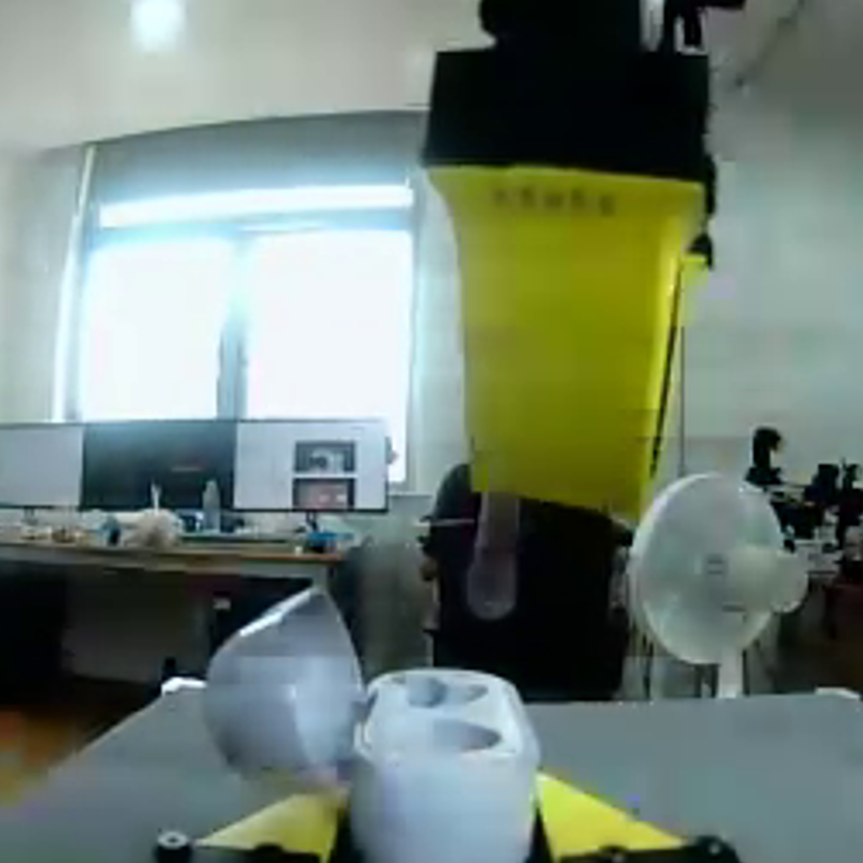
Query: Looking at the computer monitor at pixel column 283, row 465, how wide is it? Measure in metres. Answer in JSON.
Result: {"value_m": 0.314}
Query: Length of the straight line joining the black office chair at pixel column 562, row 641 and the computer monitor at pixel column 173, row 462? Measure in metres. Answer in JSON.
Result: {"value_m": 1.544}
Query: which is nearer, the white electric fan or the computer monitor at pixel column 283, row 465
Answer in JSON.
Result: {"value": "white electric fan"}
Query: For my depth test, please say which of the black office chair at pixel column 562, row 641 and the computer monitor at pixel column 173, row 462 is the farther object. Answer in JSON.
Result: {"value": "computer monitor"}
